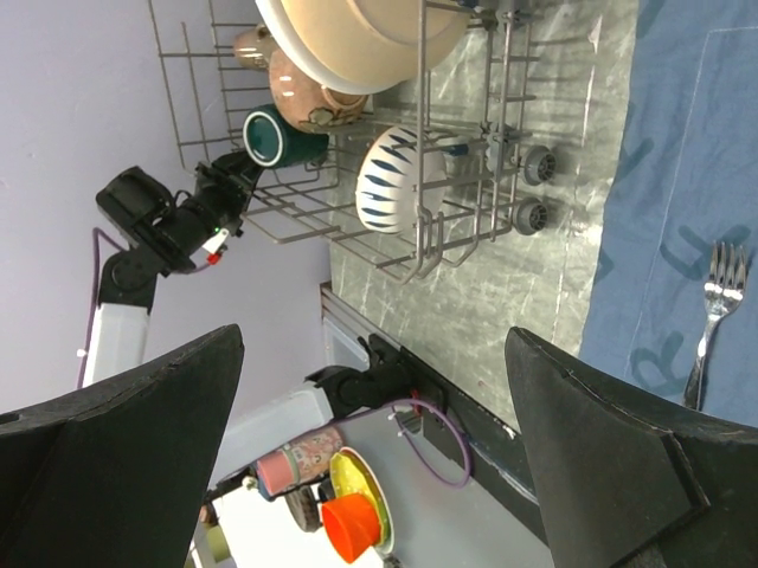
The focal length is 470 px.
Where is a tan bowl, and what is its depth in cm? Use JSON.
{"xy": [312, 107], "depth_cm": 53.6}
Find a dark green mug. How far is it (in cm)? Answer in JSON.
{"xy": [275, 144], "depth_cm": 60.8}
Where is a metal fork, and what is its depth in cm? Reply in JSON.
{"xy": [725, 286], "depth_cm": 32.1}
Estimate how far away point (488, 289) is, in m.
0.536
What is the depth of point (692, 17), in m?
0.304
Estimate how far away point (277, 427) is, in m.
0.611
